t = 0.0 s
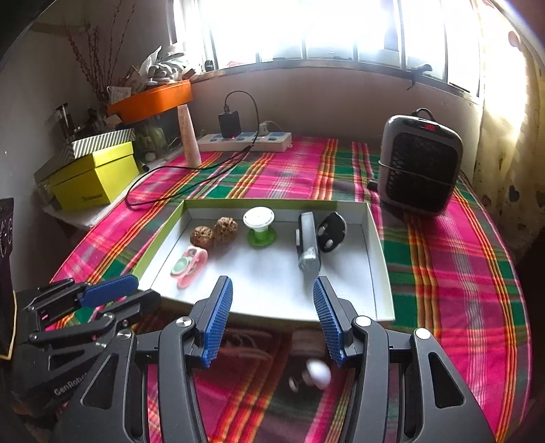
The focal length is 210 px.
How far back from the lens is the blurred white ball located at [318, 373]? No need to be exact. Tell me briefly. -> 12cm.
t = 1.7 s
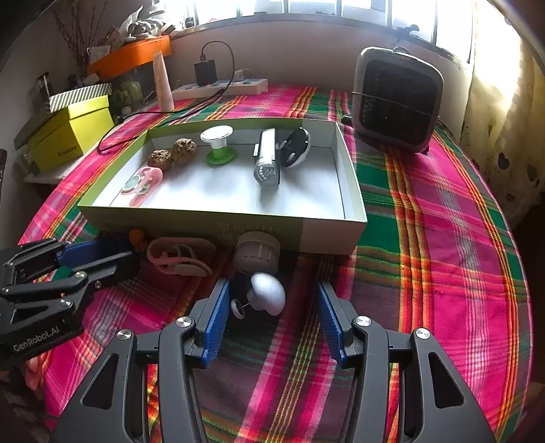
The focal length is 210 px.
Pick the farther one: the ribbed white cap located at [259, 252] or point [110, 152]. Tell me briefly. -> Point [110, 152], I'd say.
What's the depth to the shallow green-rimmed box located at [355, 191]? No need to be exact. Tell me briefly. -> The depth is 13cm.
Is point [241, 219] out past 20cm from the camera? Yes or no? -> no
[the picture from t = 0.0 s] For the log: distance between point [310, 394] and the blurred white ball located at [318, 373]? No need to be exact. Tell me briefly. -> approx 3cm
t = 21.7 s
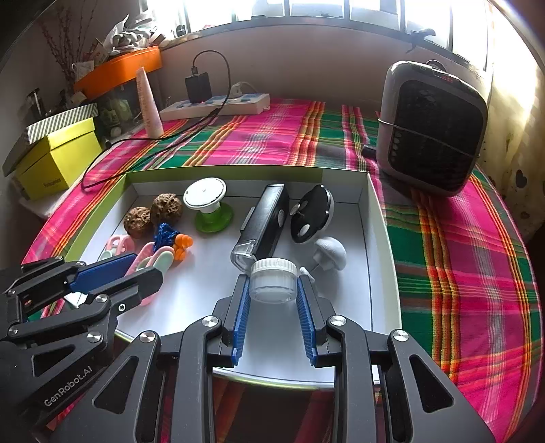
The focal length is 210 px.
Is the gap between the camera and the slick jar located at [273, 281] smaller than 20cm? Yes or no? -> yes
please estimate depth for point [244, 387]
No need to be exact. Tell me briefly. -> Point [244, 387] sits about 9cm away.
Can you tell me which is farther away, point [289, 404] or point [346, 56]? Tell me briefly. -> Point [346, 56] is further.
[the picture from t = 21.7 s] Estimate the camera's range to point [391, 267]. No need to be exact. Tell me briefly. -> 10cm.
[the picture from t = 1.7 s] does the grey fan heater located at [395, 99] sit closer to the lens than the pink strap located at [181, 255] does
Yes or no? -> no
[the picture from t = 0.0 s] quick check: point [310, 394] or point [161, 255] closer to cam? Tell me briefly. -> Point [310, 394] sits closer.
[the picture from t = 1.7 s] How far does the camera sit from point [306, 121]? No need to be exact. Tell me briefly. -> Roughly 20cm from the viewpoint.
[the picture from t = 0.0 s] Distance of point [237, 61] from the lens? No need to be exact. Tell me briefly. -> Roughly 52cm.
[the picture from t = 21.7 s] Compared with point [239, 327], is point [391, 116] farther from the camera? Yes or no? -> yes
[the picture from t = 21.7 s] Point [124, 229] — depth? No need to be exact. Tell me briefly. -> I'd say 18cm.
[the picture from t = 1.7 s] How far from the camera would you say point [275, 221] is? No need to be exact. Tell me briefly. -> Maybe 12cm.
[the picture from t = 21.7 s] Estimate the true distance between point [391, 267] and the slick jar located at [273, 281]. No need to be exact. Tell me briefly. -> That's roughly 6cm.
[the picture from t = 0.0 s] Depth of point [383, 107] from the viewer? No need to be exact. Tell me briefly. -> Approximately 43cm.
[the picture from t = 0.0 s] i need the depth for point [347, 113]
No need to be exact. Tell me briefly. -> Point [347, 113] sits about 48cm away.
